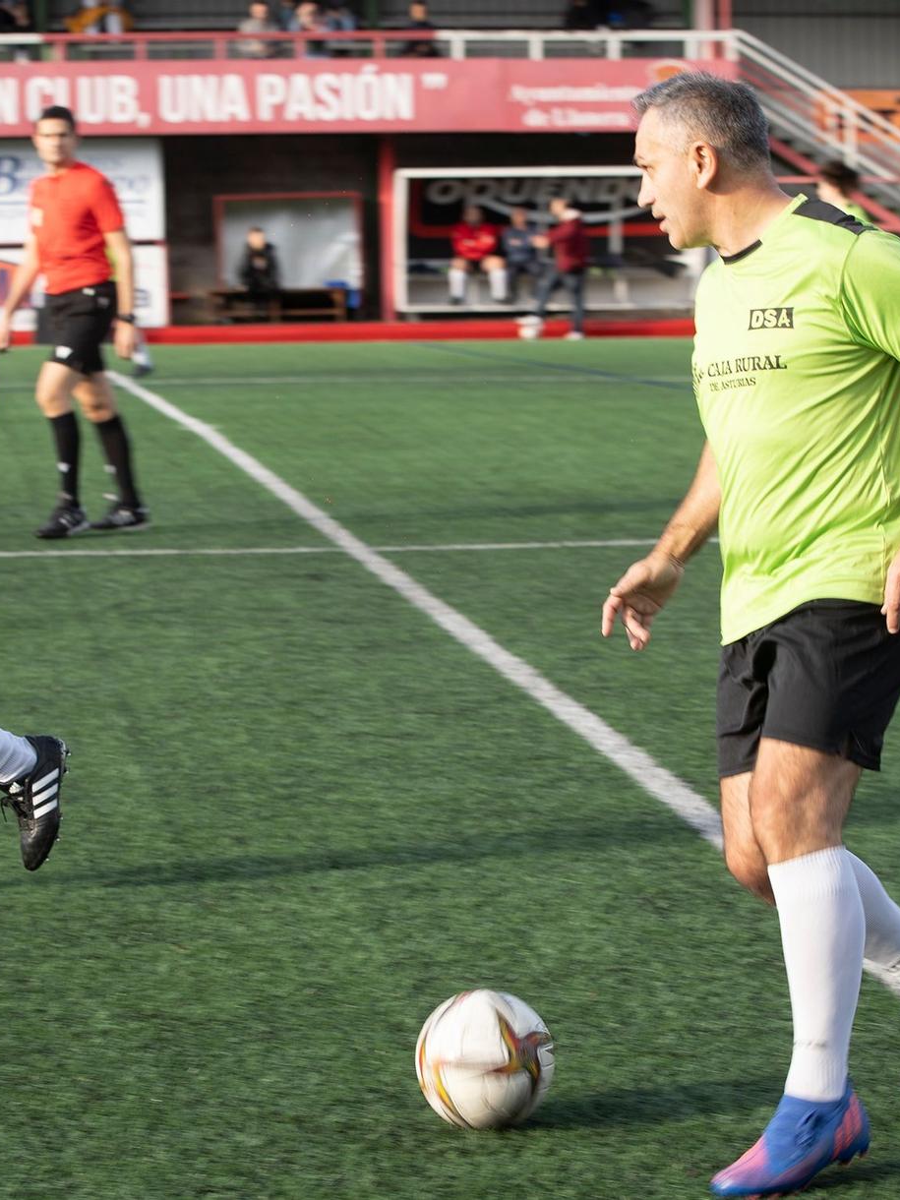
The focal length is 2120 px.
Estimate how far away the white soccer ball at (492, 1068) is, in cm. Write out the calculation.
Endpoints: (484, 989), (484, 1129)
True span: about 23.7 cm
Span in the image = 1129 - 989 = 140 px
Distance from the camera = focal length * true span / span in the image = 2120 * 23.7 / 140 = 358.9 cm
